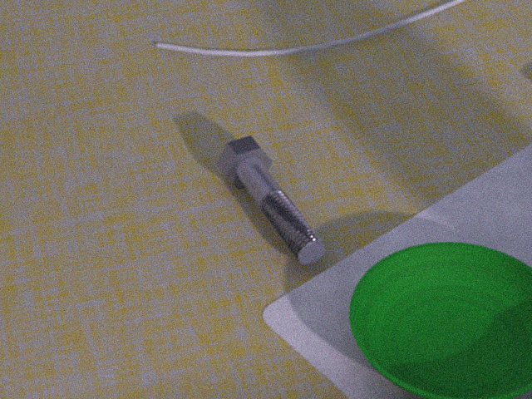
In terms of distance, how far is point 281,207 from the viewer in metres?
0.73

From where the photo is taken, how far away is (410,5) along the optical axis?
965mm

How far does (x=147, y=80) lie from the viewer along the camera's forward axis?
0.89 meters

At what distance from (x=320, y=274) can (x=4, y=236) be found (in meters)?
0.21

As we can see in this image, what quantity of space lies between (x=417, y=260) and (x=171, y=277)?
15.7cm

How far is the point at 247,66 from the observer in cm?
90.0

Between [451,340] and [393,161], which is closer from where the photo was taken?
[451,340]

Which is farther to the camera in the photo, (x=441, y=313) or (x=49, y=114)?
(x=49, y=114)

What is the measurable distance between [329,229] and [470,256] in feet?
0.33

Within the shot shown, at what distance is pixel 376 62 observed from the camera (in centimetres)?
90.1

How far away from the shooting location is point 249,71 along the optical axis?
894 mm

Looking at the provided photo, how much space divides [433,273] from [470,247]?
2.8 centimetres

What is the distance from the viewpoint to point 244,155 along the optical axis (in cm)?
76.9

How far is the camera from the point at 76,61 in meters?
0.91

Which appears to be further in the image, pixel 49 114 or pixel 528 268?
pixel 49 114

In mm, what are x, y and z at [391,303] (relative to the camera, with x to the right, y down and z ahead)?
(77, 64, 688)

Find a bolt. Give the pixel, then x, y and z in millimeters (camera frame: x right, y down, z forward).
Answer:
[269,197], at (2, -1, 745)

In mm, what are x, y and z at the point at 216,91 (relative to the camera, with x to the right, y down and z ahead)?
(-39, -85, 876)
